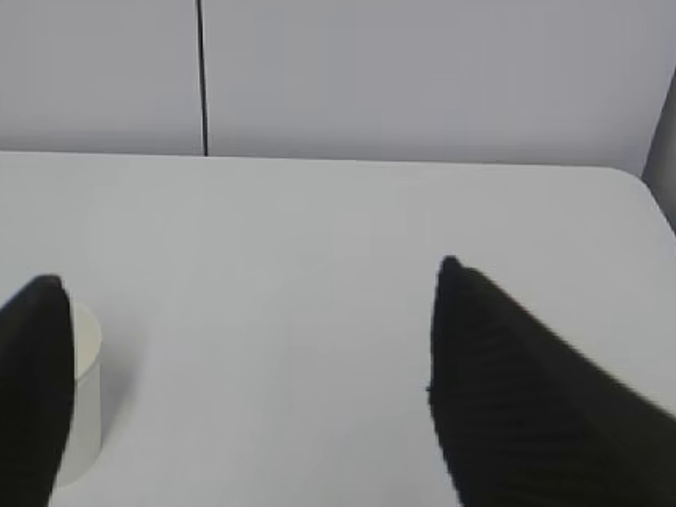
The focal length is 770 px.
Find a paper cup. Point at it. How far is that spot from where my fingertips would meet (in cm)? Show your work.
Where the fingertips would meet: at (251, 323), depth ≈ 12.1 cm
Paper cup: at (84, 434), depth ≈ 42.7 cm
Forward = object depth − fingertip depth = 42.7 − 12.1 = 30.6 cm
Right of the fingertips ≈ -9.4 cm
Down from the fingertips ≈ 12.5 cm
Straight-line distance = √(forward² + right² + down²) = √(30.6² + (-9.4)² + 12.5²) = 34.4 cm
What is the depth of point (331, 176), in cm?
66.8
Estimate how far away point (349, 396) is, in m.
0.484
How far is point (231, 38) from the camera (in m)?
0.647
